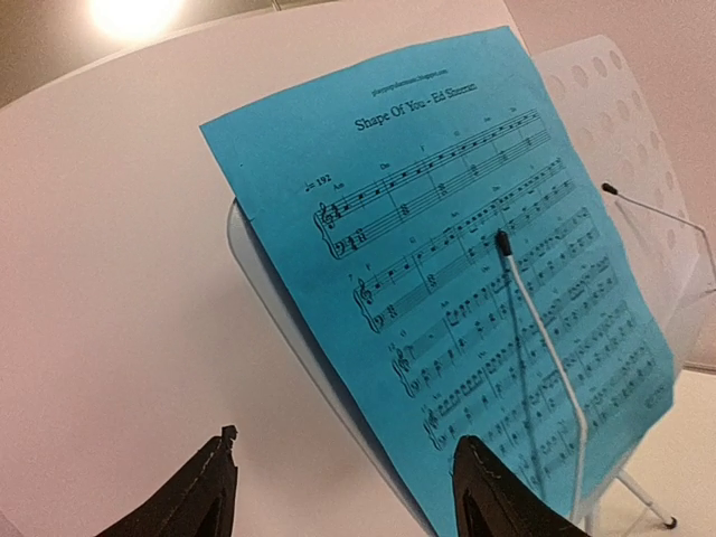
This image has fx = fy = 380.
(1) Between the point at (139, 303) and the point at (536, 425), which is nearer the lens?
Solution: Closer: the point at (536, 425)
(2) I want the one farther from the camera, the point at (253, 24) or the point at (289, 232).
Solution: I think the point at (253, 24).
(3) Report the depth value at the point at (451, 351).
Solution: Close to 7.0 inches.
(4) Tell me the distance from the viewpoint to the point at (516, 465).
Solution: Depth: 7.3 inches.
